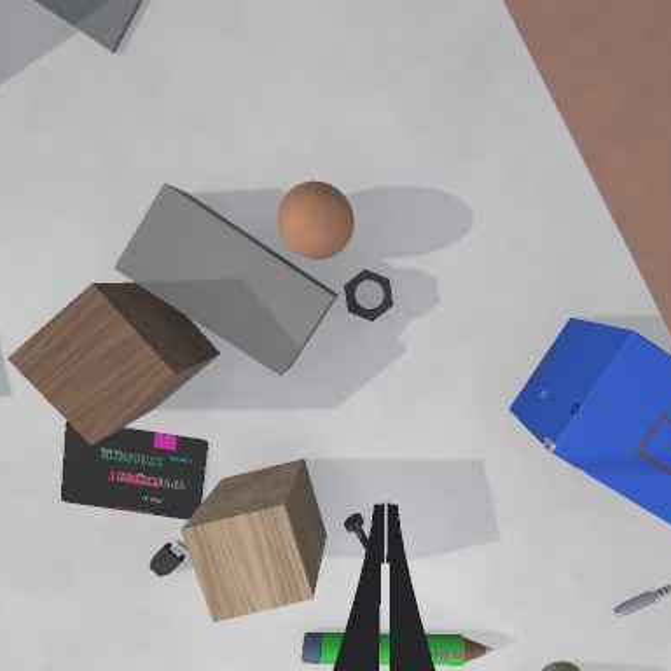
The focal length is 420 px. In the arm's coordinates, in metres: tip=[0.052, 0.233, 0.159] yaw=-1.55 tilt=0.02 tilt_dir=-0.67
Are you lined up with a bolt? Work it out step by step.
Bolt: at (357, 525)
Spot straight below the gripper: (384, 418)
Offset right in the picture: about -0.016 m
Offset up in the picture: about -0.063 m
Picture right, in the arm's axes = (cos(yaw), sin(yaw)) = (cos(-1.55), sin(-1.55)) = (0.021, -1.000)
Picture up, in the arm's axes = (-sin(yaw), cos(yaw)) = (1.000, 0.021)
Move = offset right * picture right + offset up * picture up = -0.016 * (0.021, -1.000) + (-0.063) * (1.000, 0.021) = (-0.063, 0.015) m
Target = tip + move = (0.052, 0.233) + (-0.063, 0.015) = (-0.011, 0.248) m
Length of the move = sqrt((-0.063)^2 + 0.015^2) = 0.065 m
Lined up (within 0.02 m)? 0.065 >= 0.02, so no
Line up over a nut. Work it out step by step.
Nut: at (360, 311)
Spot straight below the gripper: (384, 418)
Offset right in the picture: about -0.014 m
Offset up in the picture: about 0.067 m
Picture right, in the arm's axes = (cos(yaw), sin(yaw)) = (cos(-1.55), sin(-1.55)) = (0.021, -1.000)
Picture up, in the arm's axes = (-sin(yaw), cos(yaw)) = (1.000, 0.021)
Move = offset right * picture right + offset up * picture up = -0.014 * (0.021, -1.000) + 0.067 * (1.000, 0.021) = (0.067, 0.015) m
Target = tip + move = (0.052, 0.233) + (0.067, 0.015) = (0.119, 0.248) m
Length of the move = sqrt(0.067^2 + 0.015^2) = 0.069 m
Lined up before moving (within 0.02 m)? 0.069 >= 0.02, so no
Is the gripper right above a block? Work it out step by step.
Block: at (257, 540)
Spot straight below the gripper: (384, 418)
Offset right in the picture: about -0.063 m
Offset up in the picture: about -0.045 m
Picture right, in the arm's axes = (cos(yaw), sin(yaw)) = (cos(-1.55), sin(-1.55)) = (0.021, -1.000)
Picture up, in the arm's axes = (-sin(yaw), cos(yaw)) = (1.000, 0.021)
Move = offset right * picture right + offset up * picture up = -0.063 * (0.021, -1.000) + (-0.045) * (1.000, 0.021) = (-0.046, 0.062) m
Target = tip + move = (0.052, 0.233) + (-0.046, 0.062) = (0.006, 0.295) m
Length of the move = sqrt((-0.046)^2 + 0.062^2) = 0.077 m
Lined up (within 0.02 m)? 0.077 >= 0.02, so no
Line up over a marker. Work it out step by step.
Marker: at (439, 643)
Spot straight below the gripper: (384, 418)
Offset right in the picture: about 0.036 m
Offset up in the picture: about -0.144 m
Picture right, in the arm's axes = (cos(yaw), sin(yaw)) = (cos(-1.55), sin(-1.55)) = (0.021, -1.000)
Picture up, in the arm's axes = (-sin(yaw), cos(yaw)) = (1.000, 0.021)
Move = offset right * picture right + offset up * picture up = 0.036 * (0.021, -1.000) + (-0.144) * (1.000, 0.021) = (-0.143, -0.039) m
Target = tip + move = (0.052, 0.233) + (-0.143, -0.039) = (-0.091, 0.194) m
Length of the move = sqrt((-0.143)^2 + (-0.039)^2) = 0.148 m
Lined up before moving (within 0.02 m)? 0.148 >= 0.02, so no
